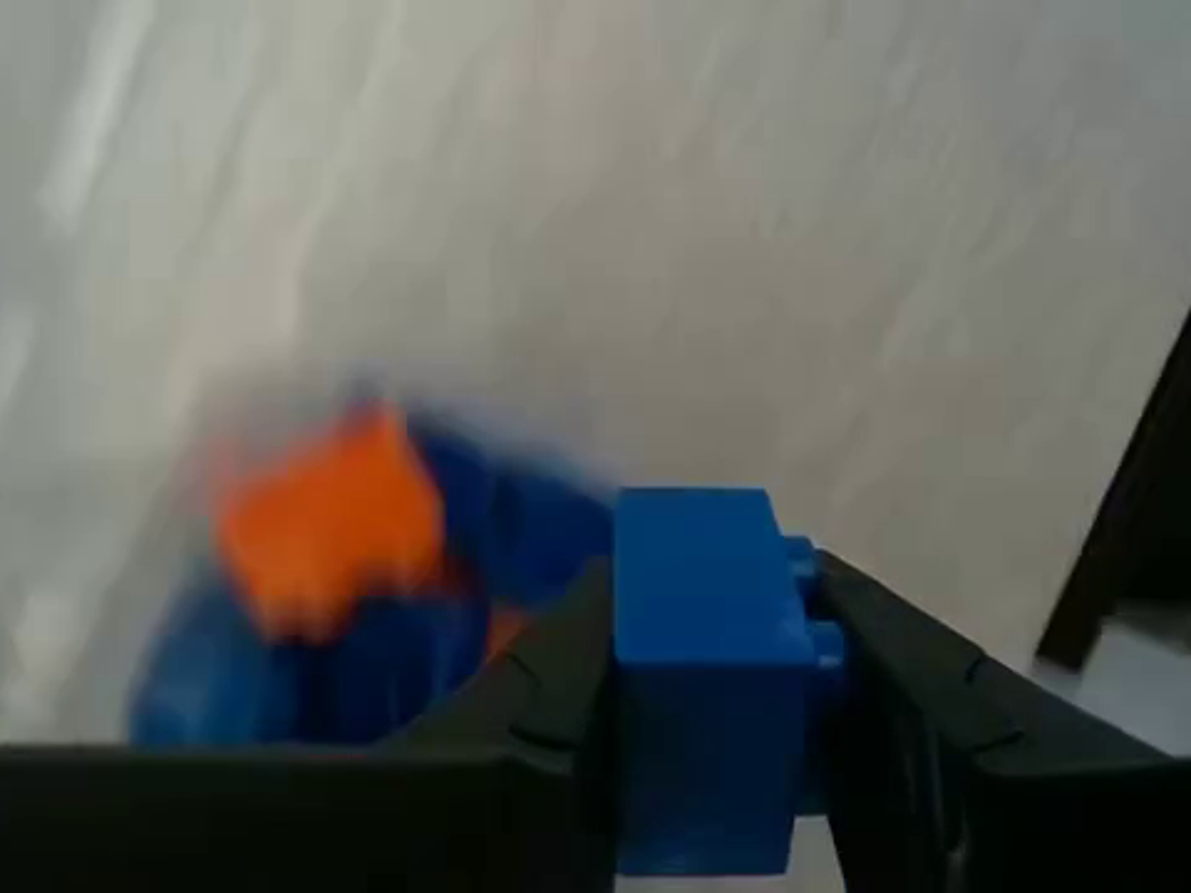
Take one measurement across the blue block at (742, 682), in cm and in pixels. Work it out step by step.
True size ≈ 1.8 cm
Endpoints: (619, 682), (812, 682)
Apparent size = 812 - 619 = 193 px
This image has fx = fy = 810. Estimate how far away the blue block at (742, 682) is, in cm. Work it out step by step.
Depth = focal length * true size / apparent size = 810 * 1.8 / 193 = 7.6 cm
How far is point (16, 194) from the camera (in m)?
0.16
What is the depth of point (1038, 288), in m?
0.25
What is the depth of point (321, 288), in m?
0.18
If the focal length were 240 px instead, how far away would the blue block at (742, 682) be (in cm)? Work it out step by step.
Depth = focal length * true size / apparent size = 240 * 1.8 / 193 = 2.2 cm
